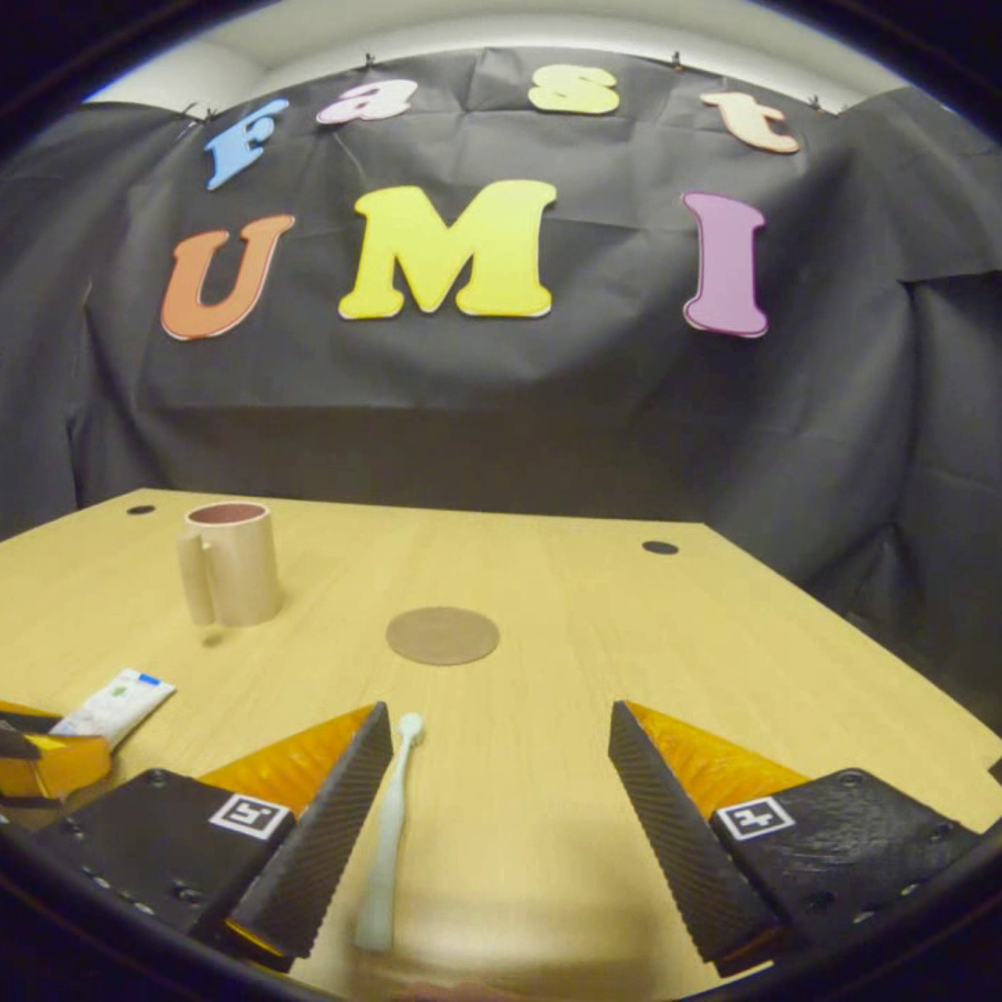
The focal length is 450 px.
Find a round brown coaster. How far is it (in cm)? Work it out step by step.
Pixel: (439, 635)
Endpoints: (387, 635), (498, 635)
Size in pixels = 498 - 387 = 111 px
Real size ≈ 9.0 cm
Distance = focal length × real size / size in pixels = 450 × 9.0 / 111 = 36.5 cm
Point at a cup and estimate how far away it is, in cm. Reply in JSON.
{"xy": [228, 530], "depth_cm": 29.9}
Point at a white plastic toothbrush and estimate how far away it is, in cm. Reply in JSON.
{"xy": [388, 837], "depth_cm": 14.5}
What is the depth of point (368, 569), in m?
0.465
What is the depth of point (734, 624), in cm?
37.7
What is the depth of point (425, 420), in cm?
68.2
